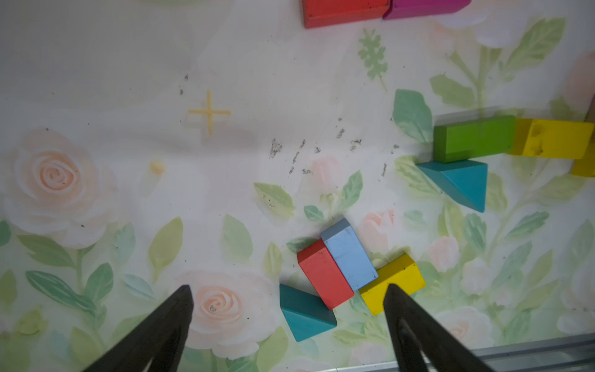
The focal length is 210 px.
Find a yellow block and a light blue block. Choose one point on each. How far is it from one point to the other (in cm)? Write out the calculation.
Yellow block: pixel (399, 273), depth ≈ 20.0 cm
Light blue block: pixel (339, 238), depth ≈ 18.8 cm
Offset across the image ≈ 7.0 cm
Depth offset = 20.0 - 18.8 = 1.2 cm
Straight-line distance = √(offset across the image² + depth offset²) = √(7.0² + 1.2²) = 7.1 cm
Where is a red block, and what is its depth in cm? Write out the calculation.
Position in the image: (319, 266)
Opposite edges: (307, 247), (341, 303)
Apparent size = √((341 - 307)² + (303 - 247)²) = 66 px
Physical size ≈ 6.2 cm
Depth = focal length · physical size / apparent size = 210 · 6.2 / 66 = 19.7 cm
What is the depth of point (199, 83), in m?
0.167
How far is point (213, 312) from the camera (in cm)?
21.3
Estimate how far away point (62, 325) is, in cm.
20.7
